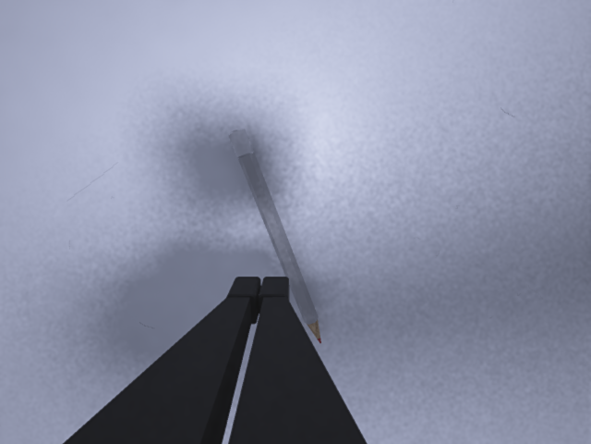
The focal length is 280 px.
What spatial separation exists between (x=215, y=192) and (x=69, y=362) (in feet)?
0.524

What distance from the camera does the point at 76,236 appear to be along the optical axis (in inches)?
6.76

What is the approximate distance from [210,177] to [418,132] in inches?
5.00

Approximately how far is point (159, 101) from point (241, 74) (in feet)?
0.159

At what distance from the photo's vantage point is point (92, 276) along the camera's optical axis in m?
0.178

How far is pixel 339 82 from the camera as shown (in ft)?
0.513

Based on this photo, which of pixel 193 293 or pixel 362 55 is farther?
pixel 193 293

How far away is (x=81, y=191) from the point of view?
16.5 cm

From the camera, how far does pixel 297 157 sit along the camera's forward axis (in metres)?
0.165

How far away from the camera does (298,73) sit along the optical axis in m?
0.154

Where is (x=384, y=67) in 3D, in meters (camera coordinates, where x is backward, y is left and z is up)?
(-0.155, -0.050, 0.086)

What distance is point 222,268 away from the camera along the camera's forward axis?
0.591 ft

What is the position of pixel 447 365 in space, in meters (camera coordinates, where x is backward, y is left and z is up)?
(-0.205, -0.112, -0.106)

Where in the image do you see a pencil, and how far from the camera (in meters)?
[274, 228], 0.165 meters

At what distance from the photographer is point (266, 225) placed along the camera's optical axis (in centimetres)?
16.7

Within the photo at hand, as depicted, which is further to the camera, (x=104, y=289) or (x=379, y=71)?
(x=104, y=289)

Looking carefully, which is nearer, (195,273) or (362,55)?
(362,55)

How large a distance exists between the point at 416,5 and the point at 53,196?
0.233 m
